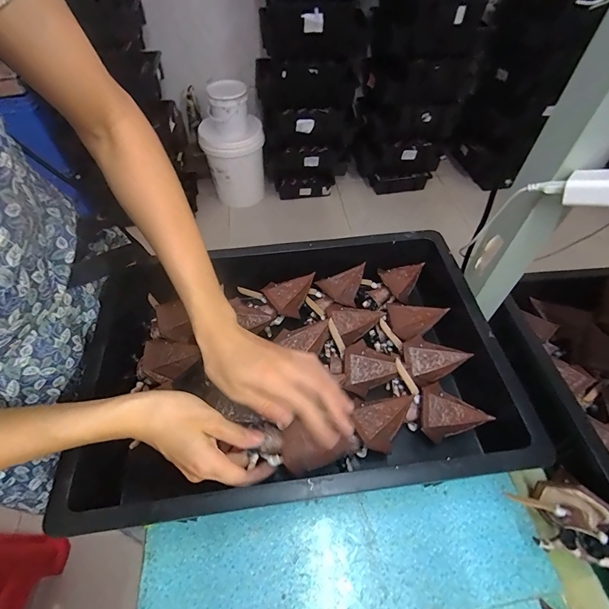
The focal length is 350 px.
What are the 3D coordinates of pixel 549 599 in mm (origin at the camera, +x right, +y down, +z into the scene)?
(228, 274, 321)

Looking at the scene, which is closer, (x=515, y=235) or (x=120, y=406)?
(x=120, y=406)

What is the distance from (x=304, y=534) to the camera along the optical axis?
1.176 feet

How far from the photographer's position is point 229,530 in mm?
361

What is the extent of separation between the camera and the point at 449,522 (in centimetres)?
36.3

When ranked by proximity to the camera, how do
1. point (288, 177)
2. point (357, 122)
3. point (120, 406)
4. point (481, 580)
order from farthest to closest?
1. point (288, 177)
2. point (357, 122)
3. point (481, 580)
4. point (120, 406)

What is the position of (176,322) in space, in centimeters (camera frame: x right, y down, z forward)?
(-16.9, 2.4, 45.5)

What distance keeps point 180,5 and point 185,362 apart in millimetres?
1609

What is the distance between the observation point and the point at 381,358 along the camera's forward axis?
41.4 centimetres

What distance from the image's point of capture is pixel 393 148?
1.62 m

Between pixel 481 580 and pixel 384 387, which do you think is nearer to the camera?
pixel 481 580

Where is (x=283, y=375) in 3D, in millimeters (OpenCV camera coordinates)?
(-20, 67, 329)

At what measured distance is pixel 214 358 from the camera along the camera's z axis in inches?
13.19

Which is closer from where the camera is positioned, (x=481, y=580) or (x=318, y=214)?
(x=481, y=580)

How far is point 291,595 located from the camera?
0.33 meters

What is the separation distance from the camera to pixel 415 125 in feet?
5.09

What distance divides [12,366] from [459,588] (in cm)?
47.7

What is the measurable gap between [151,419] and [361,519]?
24.1cm

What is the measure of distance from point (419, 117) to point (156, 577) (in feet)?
5.67

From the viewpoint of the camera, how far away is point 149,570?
341 mm

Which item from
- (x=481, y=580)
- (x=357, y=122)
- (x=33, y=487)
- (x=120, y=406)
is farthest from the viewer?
(x=357, y=122)

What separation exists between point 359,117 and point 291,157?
0.36 m

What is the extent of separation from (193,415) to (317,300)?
24.6 cm
